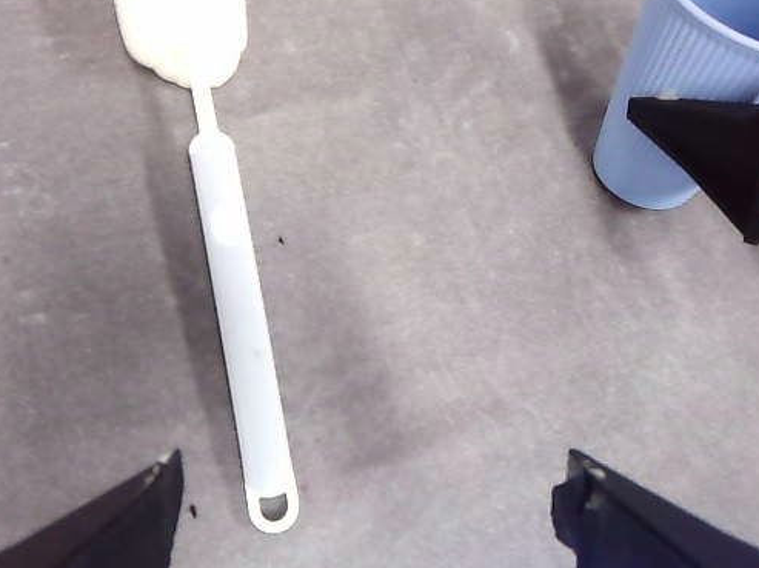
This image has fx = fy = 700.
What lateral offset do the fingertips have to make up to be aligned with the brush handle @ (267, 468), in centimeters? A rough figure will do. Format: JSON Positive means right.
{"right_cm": -4}
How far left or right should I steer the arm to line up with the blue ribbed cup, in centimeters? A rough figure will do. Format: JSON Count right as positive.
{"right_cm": 14}
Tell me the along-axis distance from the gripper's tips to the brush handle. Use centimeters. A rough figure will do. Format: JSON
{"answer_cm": 12}
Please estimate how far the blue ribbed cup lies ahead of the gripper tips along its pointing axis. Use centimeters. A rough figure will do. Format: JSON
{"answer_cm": 18}
